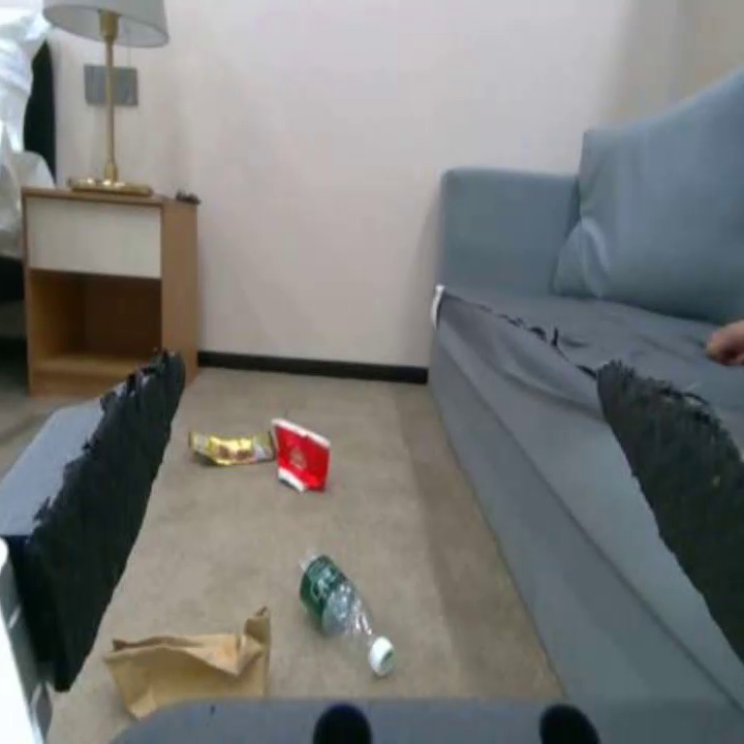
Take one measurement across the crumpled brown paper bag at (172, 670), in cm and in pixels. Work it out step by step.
Real size: about 17.6 cm
Edges: (113, 683), (270, 650)
Apparent size = sqrt((270 - 113)^2 + (683 - 650)^2) = 160 px
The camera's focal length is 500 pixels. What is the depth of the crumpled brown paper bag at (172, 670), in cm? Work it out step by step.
Depth = focal length * real size / apparent size = 500 * 17.6 / 160 = 55.0 cm
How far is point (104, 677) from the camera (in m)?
0.615
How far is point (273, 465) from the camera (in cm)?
116.5
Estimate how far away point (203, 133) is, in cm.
172.9
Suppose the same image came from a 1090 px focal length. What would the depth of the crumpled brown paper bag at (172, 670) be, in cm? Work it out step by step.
Depth = focal length * real size / apparent size = 1090 * 17.6 / 160 = 119.9 cm
